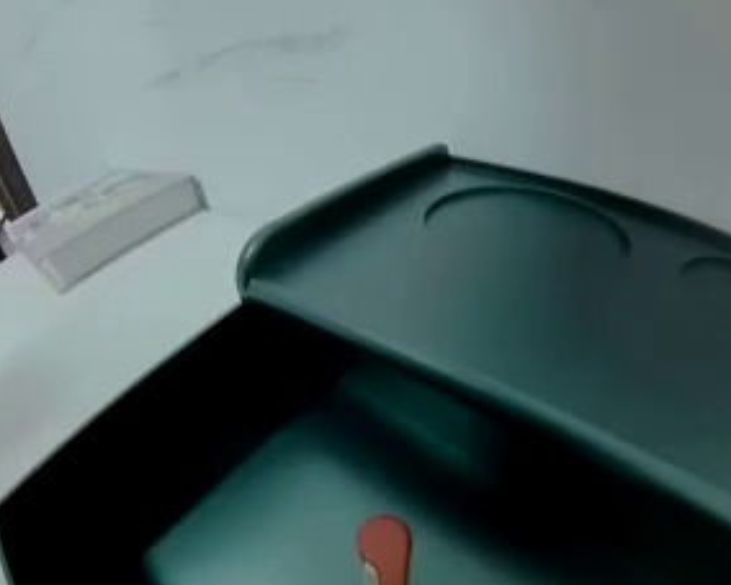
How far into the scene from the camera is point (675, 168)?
143mm

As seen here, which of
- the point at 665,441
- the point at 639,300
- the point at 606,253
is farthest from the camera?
the point at 606,253

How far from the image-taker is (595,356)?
10.0 cm

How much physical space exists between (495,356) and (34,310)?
404mm

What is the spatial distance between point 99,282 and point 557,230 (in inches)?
14.39

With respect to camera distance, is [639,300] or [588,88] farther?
[588,88]

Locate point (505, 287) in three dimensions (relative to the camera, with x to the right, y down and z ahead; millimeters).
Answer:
(46, -3, 127)

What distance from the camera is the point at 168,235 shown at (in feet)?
1.247

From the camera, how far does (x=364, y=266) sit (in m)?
0.141

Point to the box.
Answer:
(65, 524)

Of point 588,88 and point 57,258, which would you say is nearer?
point 588,88

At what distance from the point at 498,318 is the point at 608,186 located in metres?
0.105

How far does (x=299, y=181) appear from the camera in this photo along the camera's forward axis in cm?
30.3

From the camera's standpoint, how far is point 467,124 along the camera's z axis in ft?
0.659

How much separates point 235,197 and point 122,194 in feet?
0.495

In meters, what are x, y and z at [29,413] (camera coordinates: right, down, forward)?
(-0.222, 0.064, 0.204)

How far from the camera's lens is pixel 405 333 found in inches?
4.47

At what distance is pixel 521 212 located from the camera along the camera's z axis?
0.533ft
